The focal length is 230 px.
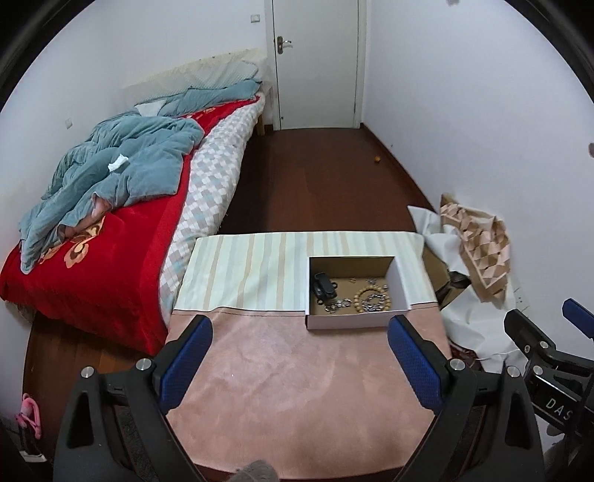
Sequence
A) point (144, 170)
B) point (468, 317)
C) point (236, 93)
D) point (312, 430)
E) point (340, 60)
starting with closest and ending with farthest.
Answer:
point (312, 430) → point (144, 170) → point (468, 317) → point (236, 93) → point (340, 60)

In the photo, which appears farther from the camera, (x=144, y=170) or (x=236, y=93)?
(x=236, y=93)

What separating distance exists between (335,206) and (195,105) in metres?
1.41

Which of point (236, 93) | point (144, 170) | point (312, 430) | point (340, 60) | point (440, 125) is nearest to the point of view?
point (312, 430)

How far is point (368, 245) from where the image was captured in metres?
0.53

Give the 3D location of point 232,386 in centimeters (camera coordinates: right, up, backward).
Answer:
(-11.6, -23.5, -33.5)

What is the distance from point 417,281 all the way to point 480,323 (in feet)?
1.60

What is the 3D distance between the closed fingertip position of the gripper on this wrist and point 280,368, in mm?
287

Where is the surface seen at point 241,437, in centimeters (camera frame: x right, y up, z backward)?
(-9.5, -30.7, -27.5)

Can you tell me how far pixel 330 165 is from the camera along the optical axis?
1639 millimetres

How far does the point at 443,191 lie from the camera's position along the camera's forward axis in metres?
1.06

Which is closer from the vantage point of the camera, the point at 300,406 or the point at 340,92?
the point at 300,406

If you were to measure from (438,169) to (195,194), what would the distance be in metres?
1.24

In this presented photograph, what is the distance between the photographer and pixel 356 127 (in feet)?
7.16

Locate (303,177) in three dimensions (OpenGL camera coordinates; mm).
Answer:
(31, 517, -1529)

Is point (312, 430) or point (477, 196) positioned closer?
point (312, 430)

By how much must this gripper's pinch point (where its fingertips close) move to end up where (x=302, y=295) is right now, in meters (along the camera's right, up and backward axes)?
(0.008, -0.054, -0.323)

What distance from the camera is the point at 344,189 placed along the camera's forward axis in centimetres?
143.6

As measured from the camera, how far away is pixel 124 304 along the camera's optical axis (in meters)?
0.42

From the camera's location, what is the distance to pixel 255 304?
441 millimetres

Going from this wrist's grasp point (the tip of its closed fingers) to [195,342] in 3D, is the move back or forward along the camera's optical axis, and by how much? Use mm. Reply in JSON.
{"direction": "back", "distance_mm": 40}

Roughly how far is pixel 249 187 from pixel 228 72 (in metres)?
1.21

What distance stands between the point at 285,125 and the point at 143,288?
2.24 metres

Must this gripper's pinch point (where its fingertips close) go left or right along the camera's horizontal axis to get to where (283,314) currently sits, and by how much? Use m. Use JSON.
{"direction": "left", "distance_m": 0.030}

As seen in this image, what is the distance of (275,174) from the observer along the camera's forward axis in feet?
5.13

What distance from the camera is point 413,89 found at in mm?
1064

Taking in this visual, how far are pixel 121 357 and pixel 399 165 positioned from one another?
6.912 ft
